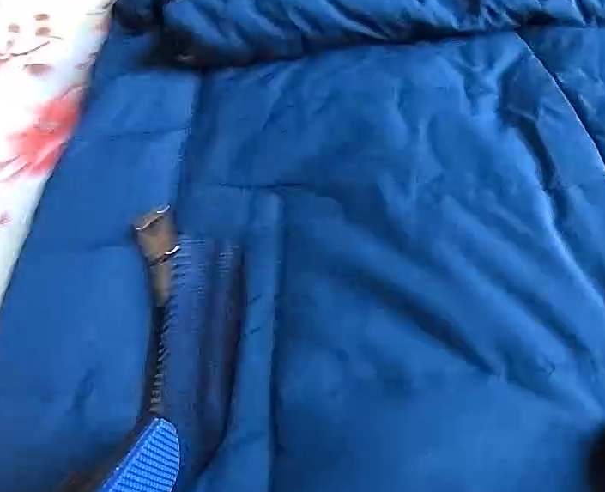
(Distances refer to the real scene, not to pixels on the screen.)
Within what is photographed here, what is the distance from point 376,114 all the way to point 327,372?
90 millimetres

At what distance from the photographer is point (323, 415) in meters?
0.109

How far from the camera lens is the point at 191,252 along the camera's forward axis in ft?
0.491

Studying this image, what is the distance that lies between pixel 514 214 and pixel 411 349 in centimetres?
4.5

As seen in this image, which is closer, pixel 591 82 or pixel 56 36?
pixel 591 82

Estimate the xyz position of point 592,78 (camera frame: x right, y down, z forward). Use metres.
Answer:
(0.100, -0.062, 0.161)

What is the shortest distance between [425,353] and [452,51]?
0.128 meters

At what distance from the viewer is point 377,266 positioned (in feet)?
0.417

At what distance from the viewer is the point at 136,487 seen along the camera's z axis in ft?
0.301

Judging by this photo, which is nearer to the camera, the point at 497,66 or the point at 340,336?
the point at 340,336

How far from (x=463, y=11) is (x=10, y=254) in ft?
0.705

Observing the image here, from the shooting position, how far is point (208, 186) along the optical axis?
0.168 metres

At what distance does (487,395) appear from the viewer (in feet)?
0.335

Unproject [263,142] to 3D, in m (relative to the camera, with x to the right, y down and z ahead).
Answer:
(-0.014, -0.034, 0.174)

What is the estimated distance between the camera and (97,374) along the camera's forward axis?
13.1cm

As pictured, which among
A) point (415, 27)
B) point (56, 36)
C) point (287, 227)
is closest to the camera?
point (287, 227)

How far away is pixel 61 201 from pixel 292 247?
0.098 metres

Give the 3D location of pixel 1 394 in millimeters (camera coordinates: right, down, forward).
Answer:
(-91, 41, 134)

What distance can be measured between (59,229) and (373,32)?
0.463ft

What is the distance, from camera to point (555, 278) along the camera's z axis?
11.2 cm

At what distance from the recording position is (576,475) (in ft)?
0.288

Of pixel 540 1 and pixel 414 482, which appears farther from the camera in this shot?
pixel 540 1

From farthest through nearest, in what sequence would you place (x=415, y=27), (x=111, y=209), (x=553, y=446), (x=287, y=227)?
(x=415, y=27), (x=111, y=209), (x=287, y=227), (x=553, y=446)
